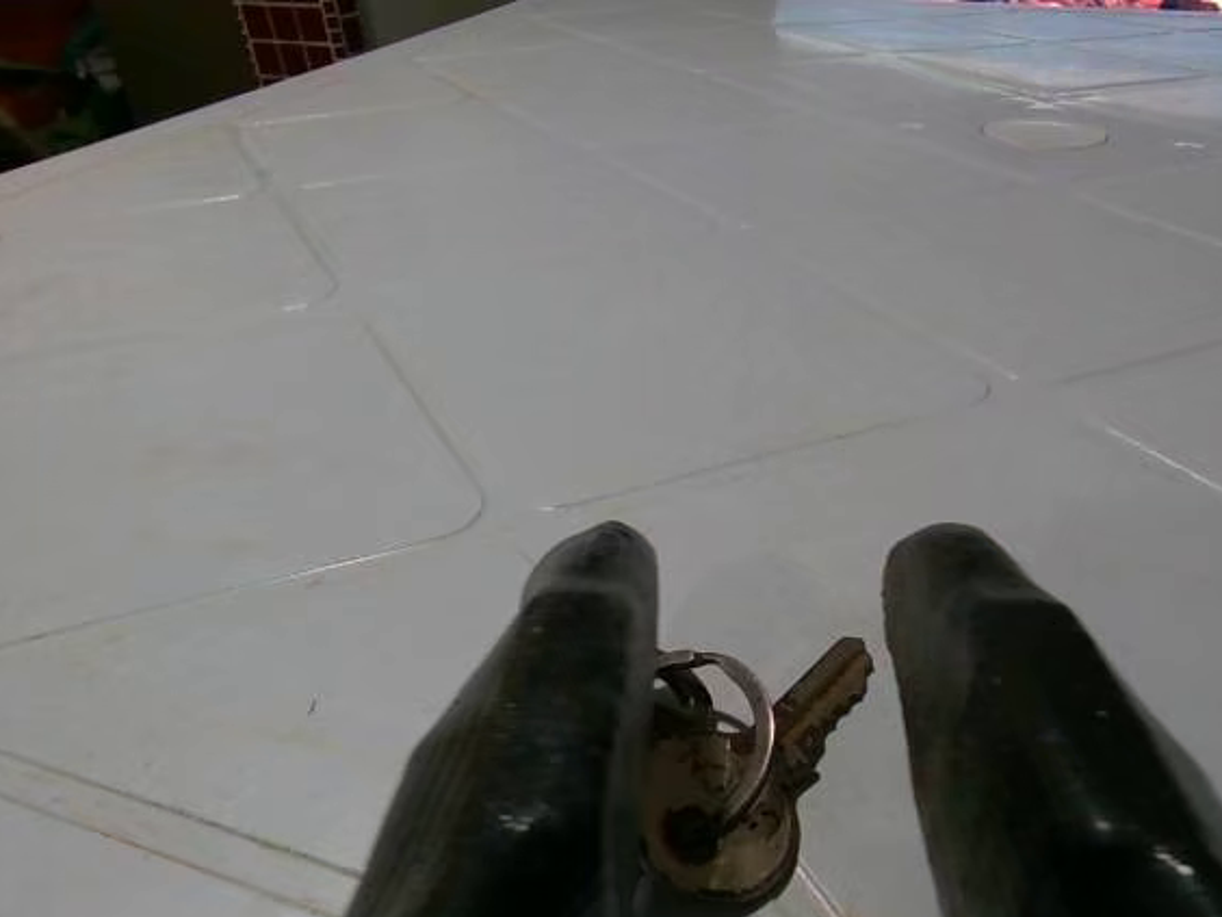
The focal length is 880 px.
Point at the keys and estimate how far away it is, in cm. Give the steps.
Position in the image: (733, 759)
Endpoints: (735, 910), (762, 686)
Size in the image = √((762 - 735)² + (910 - 686)²) = 226 px
True size ≈ 2.6 cm
Depth = focal length · true size / size in the image = 880 · 2.6 / 226 = 10.1 cm
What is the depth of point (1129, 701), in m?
0.072
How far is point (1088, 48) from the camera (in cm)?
48.9
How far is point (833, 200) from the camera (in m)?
0.283
